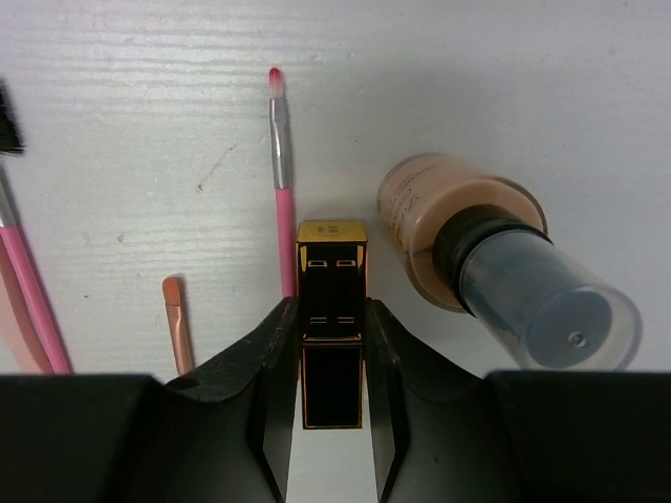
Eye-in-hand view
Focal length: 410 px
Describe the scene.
A dark gripper reaches in from the bottom of the view, with a shiny black and gold item between its fingers. Around it on a whitish, faintly grained surface are slim pink-handled brushes, a small copper-coloured stick and a beige bottle with a clear cap. Another dark-bristled item is partly visible at the left edge.
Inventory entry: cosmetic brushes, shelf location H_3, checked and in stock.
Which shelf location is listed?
Shelf location H_3
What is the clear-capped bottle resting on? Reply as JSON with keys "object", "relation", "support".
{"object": "clear-capped bottle", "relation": "on", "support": "white surface"}
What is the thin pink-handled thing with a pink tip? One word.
Brush
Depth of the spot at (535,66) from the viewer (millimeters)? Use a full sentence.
The spot at (535,66) sits 136 millimeters from the camera.
